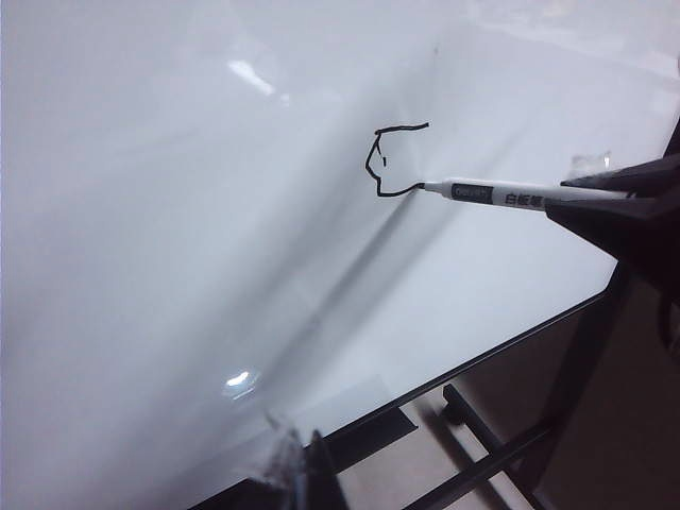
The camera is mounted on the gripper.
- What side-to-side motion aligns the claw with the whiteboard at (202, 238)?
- It comes to 76 millimeters left.
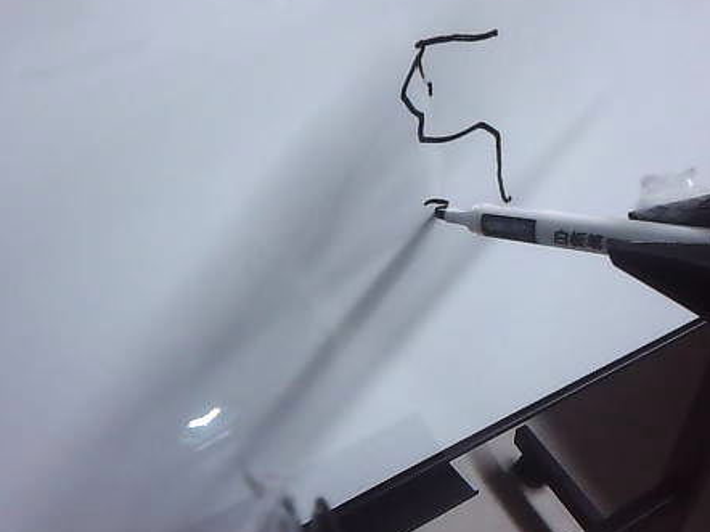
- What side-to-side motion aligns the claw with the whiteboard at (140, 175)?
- It comes to 75 millimeters left.
